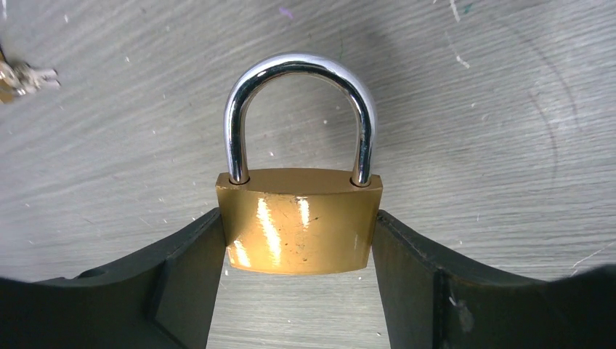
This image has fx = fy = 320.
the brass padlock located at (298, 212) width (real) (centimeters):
5
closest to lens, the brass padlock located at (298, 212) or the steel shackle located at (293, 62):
steel shackle
